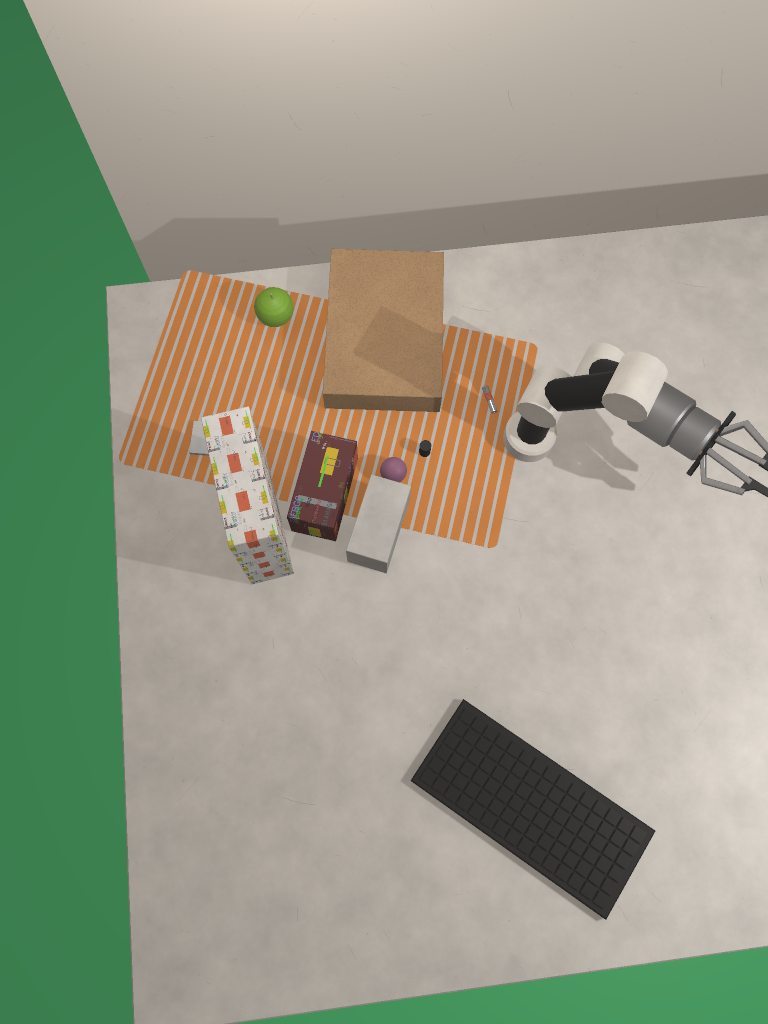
Using depth, how far is the ball located at column 393, row 469 from the surface at column 591, row 417 (m)? Digits only.
=> 0.32
What is the distance between the camera and the ball located at column 393, row 469 (m)? Digits only.
=> 1.28
How far does the surface at column 437, row 117 lie from the point of view of this shot (m)? Digits only.
=> 1.50
quick q: the box located at column 378, row 523 under 0.5 m from the cam?
=> no
From this vantage point, how far off is the keyboard located at column 534, row 808 (m)? Digits only.
=> 1.16
